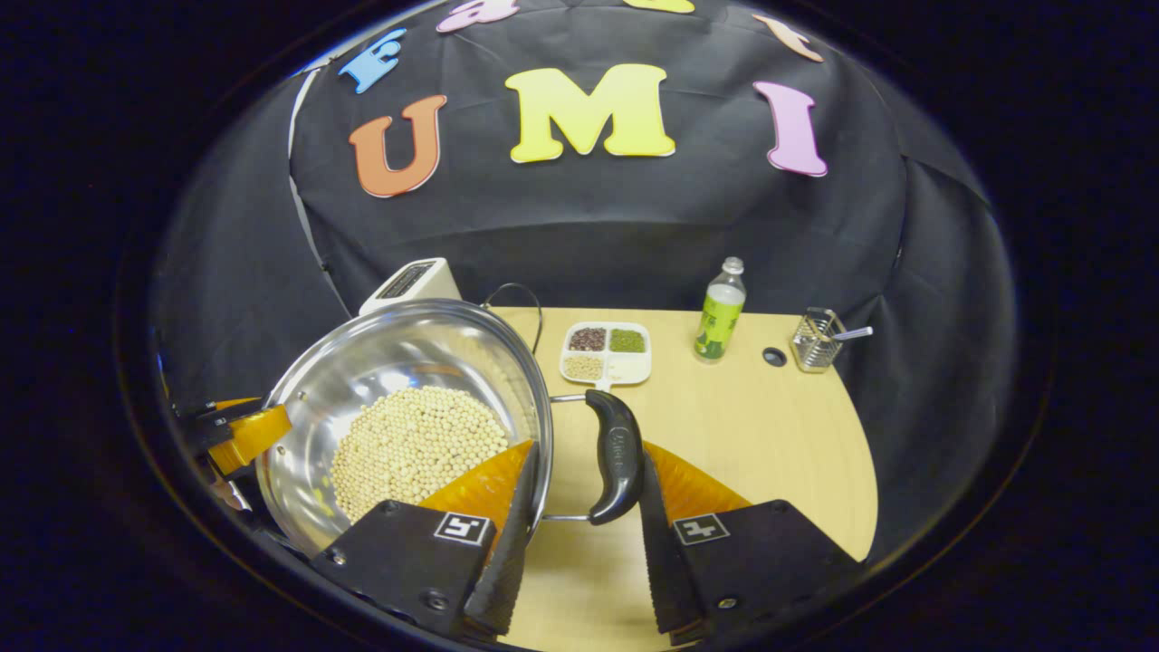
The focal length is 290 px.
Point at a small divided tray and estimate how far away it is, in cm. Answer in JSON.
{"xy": [626, 368], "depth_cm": 49.0}
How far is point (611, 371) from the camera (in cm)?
48.6
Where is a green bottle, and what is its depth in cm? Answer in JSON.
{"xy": [726, 288], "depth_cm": 40.2}
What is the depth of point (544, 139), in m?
0.510
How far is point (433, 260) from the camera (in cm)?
57.0
